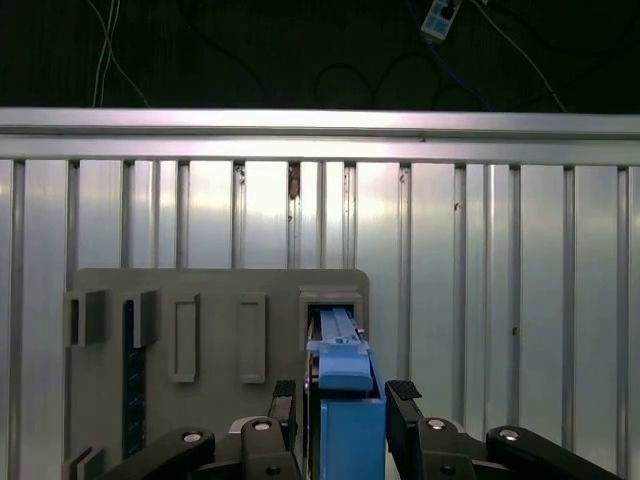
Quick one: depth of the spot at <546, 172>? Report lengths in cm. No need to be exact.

The camera is 29 centimeters from the spot at <546, 172>.

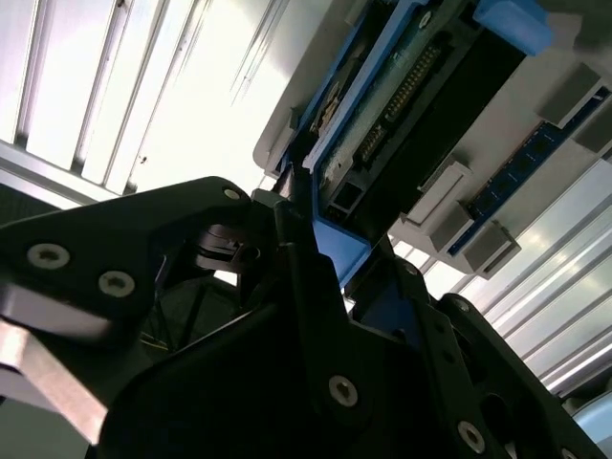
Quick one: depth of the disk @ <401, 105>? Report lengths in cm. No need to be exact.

The camera is 11 centimeters from the disk @ <401, 105>.

